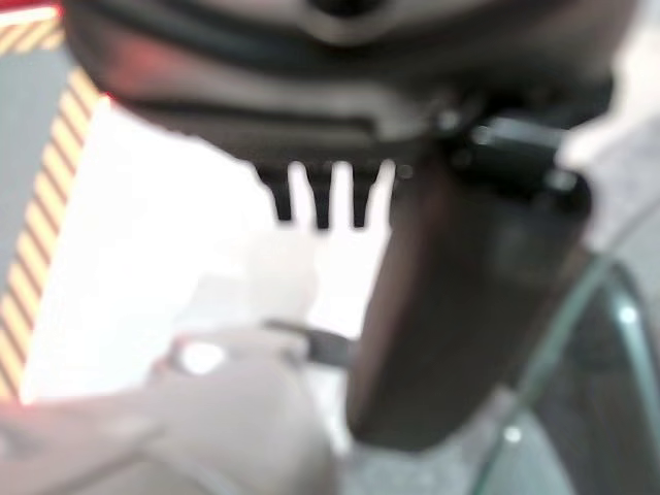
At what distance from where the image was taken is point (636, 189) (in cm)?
52.9

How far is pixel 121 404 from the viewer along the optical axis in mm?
130

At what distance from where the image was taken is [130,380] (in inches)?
21.54

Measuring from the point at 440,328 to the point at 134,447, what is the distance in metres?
0.118

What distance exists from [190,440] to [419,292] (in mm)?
122

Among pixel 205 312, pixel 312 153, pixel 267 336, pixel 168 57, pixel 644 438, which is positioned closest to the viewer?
pixel 168 57

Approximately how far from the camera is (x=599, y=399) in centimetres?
18.2

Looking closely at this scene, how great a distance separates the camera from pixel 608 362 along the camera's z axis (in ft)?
0.595

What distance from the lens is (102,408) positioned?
12.4 centimetres

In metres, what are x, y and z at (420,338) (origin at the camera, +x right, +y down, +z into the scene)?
(0.016, 0.017, 0.067)

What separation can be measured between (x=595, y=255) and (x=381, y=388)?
20.4 cm

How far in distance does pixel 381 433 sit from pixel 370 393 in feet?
0.056

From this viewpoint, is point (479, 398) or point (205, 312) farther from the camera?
point (205, 312)

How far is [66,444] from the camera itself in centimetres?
10.1

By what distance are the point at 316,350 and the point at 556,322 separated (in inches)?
15.32

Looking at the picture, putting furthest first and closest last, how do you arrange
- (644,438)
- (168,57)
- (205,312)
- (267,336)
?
1. (205,312)
2. (267,336)
3. (644,438)
4. (168,57)

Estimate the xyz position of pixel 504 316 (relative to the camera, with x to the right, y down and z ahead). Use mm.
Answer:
(28, 10, 55)

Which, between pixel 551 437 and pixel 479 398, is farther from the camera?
pixel 551 437

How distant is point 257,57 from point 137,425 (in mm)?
140

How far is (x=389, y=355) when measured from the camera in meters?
0.075

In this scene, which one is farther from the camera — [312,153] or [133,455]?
[133,455]

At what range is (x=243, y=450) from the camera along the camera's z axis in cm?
13.7

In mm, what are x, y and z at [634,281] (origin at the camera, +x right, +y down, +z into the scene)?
(177, 12, 191)
